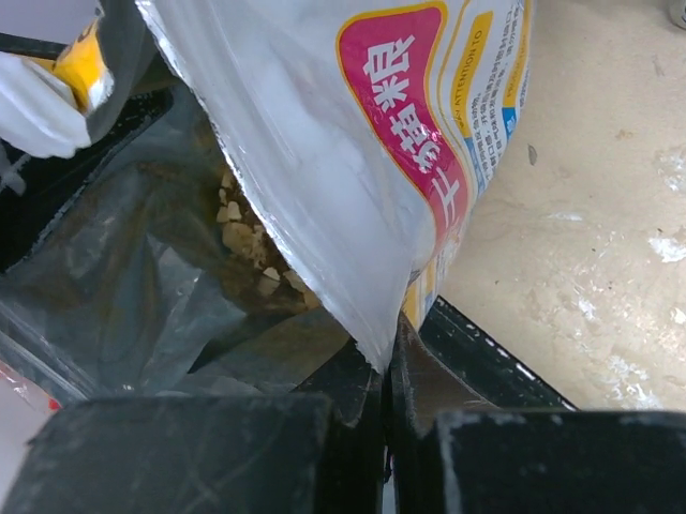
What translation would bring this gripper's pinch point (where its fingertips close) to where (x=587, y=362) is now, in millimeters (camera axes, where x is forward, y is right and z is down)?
(189, 173, 53)

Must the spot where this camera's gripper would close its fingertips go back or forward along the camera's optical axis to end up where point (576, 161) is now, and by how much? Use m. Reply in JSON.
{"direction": "forward", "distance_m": 0.160}

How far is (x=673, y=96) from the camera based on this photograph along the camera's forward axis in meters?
0.265

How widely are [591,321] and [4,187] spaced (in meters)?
0.344

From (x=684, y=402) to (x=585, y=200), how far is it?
0.524 ft

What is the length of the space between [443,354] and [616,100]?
242 millimetres

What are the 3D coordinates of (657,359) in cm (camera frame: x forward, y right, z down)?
(30.6, 22.3, 7.3)

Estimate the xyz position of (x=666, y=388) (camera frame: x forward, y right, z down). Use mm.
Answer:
(308, 231, 94)

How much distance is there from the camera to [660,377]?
0.308 meters

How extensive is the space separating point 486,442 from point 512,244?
0.341 metres

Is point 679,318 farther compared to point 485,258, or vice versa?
point 485,258

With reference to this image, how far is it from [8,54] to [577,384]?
14.90 inches

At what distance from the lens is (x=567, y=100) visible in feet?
0.986

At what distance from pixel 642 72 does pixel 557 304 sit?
0.551 feet

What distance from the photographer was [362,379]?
8.9cm

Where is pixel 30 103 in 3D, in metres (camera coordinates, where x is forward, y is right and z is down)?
(0.125, -0.078, -0.039)

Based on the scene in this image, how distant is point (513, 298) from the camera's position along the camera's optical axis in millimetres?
359

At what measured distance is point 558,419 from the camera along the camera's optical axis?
0.103 ft

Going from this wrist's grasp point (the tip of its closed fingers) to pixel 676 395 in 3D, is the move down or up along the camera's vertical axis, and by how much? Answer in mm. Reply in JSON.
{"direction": "down", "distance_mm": 71}

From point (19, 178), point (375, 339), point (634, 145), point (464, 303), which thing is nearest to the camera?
point (375, 339)

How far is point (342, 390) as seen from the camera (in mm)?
84

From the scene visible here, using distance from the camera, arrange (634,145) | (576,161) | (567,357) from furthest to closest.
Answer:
(567,357) > (576,161) > (634,145)

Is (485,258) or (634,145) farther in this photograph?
(485,258)

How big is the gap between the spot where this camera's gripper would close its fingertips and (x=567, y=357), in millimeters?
260

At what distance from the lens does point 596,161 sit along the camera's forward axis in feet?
0.982

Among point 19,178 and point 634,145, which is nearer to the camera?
point 19,178

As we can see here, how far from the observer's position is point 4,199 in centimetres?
15.1
